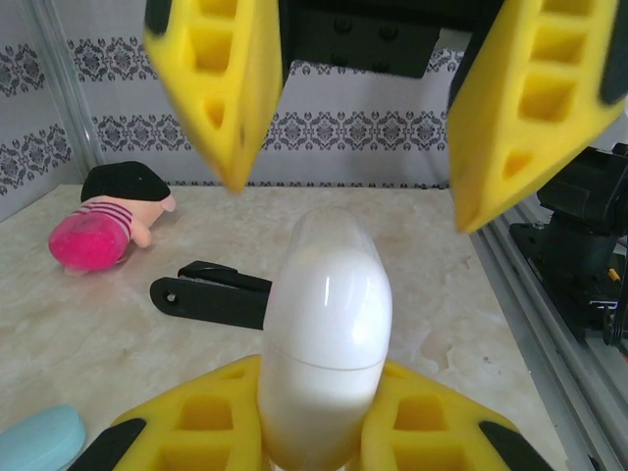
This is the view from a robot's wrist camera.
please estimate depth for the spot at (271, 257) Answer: 48.5 cm or so.
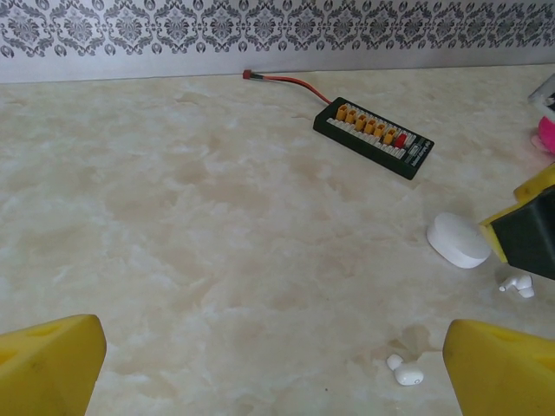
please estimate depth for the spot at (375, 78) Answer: 55.4 cm or so.
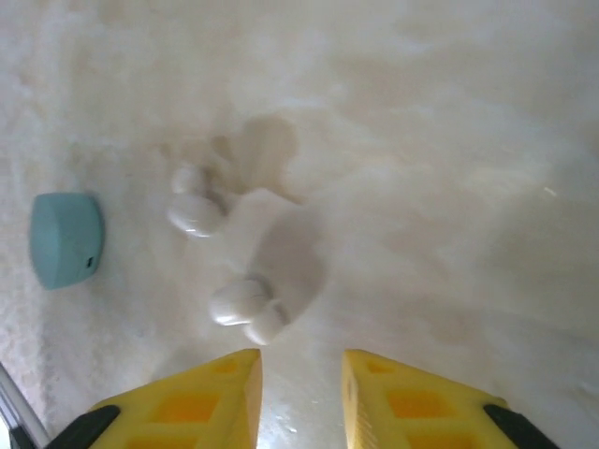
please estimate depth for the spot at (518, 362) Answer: 8.2 cm or so.
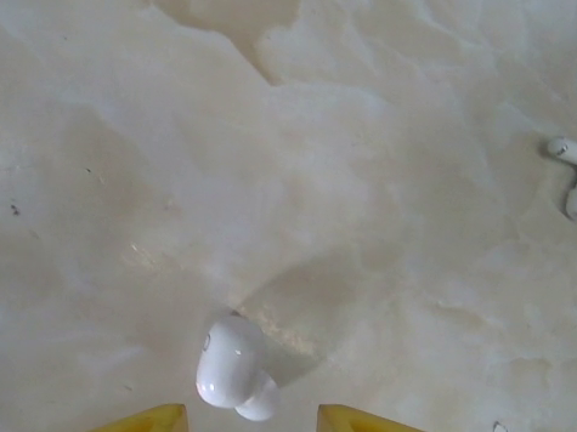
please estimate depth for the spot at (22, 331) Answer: 9.9 cm or so.
